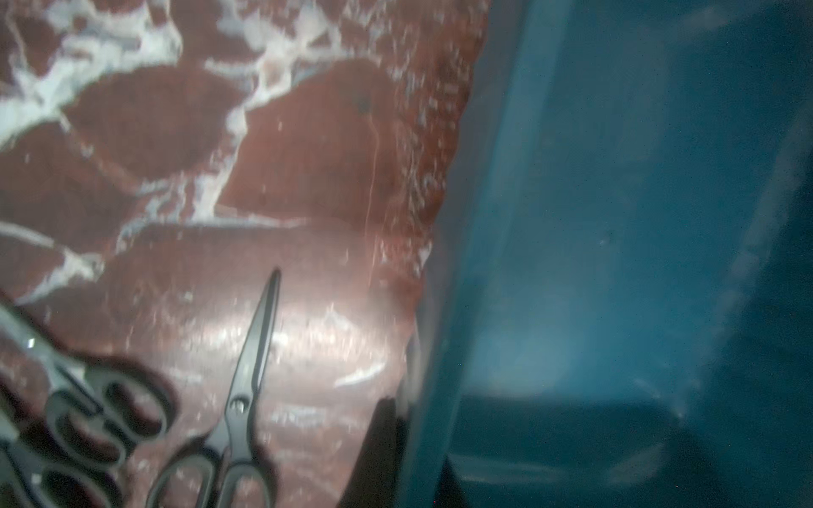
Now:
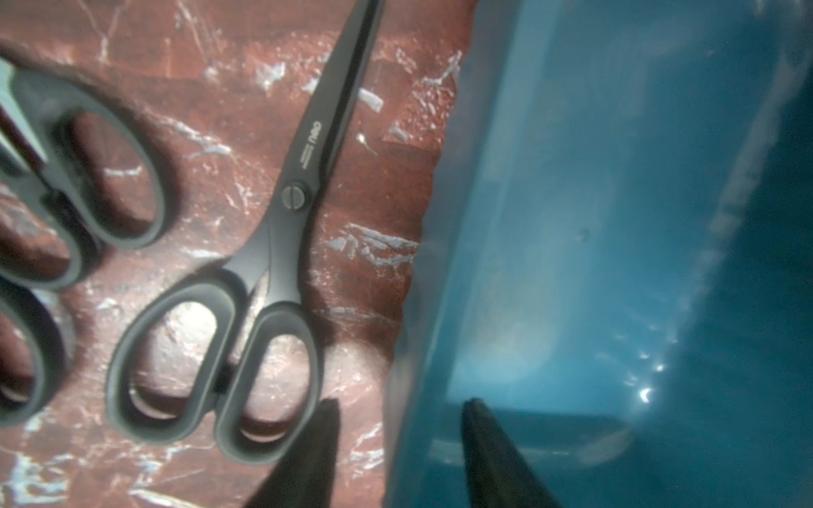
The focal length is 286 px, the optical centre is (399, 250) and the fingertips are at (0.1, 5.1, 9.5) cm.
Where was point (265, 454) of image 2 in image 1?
out of view
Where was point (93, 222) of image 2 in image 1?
[130, 431]
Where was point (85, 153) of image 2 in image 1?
[123, 395]
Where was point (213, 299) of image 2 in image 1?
[198, 464]
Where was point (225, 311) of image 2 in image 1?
[206, 471]
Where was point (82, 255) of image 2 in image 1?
[125, 450]
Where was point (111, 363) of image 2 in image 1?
[146, 504]
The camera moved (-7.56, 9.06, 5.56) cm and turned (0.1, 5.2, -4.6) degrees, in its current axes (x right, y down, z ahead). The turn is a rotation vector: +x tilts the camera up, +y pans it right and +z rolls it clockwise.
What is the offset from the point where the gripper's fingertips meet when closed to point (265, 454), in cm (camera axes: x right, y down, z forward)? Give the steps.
Match in image 1: out of view, so can't triangulate
Estimated depth ≈ 11.7 cm
Right of the camera ≈ -5.5 cm
Down from the camera ≈ 7.8 cm
From the fingertips = (right, down, depth) − fingertips = (-5.5, 7.8, 11.7) − (0.1, 5.1, 9.5) = (-5.6, 2.7, 2.2) cm
Would closing now pinch that exact spot? no
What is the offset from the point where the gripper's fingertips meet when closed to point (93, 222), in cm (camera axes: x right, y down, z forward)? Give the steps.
Match in image 1: (130, 431)
Lens distortion: small, but non-square pixels can throw off triangulation
Estimated depth ≈ 8.8 cm
Right of the camera = (x − centre x) × depth ÷ focal length = (93 − 399) × 8.8 ÷ 286 = -9.4 cm
Down from the camera = (y − centre y) × depth ÷ focal length = (222 − 250) × 8.8 ÷ 286 = -0.9 cm
From the fingertips = (right, down, depth) − fingertips = (-9.4, -0.9, 8.8) − (0.1, 5.1, 9.5) = (-9.5, -6.0, -0.7) cm
Would closing now pinch that exact spot? no
